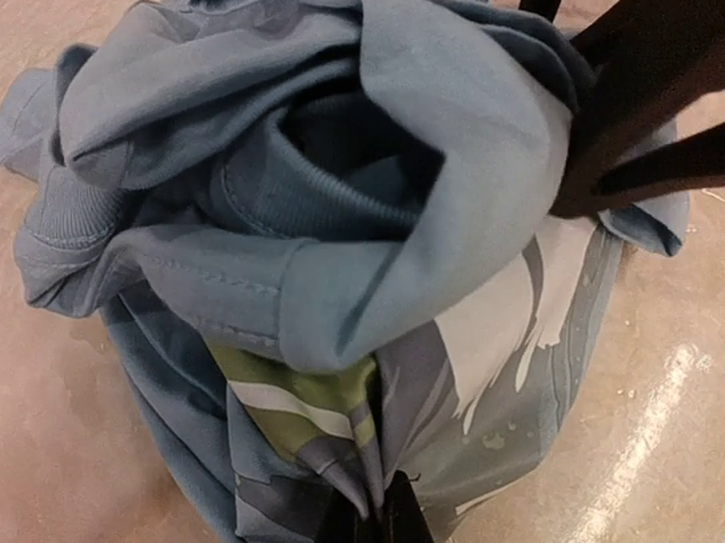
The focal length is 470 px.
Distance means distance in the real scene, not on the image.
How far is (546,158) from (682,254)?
4.49 inches

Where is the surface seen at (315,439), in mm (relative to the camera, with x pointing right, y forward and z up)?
(-9, 83, -31)

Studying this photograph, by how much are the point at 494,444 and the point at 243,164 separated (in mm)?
89

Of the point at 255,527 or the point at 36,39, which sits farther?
the point at 36,39

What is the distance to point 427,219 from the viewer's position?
6.4cm

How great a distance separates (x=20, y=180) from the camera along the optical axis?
18.2 cm

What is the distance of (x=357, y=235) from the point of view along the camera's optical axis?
2.94 inches

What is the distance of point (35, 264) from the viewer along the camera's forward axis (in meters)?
0.10

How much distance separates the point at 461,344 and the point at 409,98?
0.05 m

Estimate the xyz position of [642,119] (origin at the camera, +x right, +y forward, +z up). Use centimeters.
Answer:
(4.8, 6.8, 2.6)

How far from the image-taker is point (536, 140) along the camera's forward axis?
0.07 meters

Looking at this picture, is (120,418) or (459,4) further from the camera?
(120,418)

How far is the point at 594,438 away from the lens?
12.3 centimetres

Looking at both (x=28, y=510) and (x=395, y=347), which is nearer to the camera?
(x=395, y=347)

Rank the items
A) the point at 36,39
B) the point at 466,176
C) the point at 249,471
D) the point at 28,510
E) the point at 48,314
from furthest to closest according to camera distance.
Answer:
the point at 36,39 → the point at 48,314 → the point at 28,510 → the point at 249,471 → the point at 466,176

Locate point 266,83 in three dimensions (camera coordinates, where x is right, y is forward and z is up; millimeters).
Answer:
(-16, 71, 30)

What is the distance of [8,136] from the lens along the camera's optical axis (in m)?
0.17

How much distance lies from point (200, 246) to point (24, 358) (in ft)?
0.43

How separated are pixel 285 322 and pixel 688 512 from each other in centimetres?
13.8

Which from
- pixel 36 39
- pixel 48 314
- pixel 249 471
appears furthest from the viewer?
pixel 36 39

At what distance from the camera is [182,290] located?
7.3cm

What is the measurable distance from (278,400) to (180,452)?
2.20 inches

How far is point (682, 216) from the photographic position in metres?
0.12
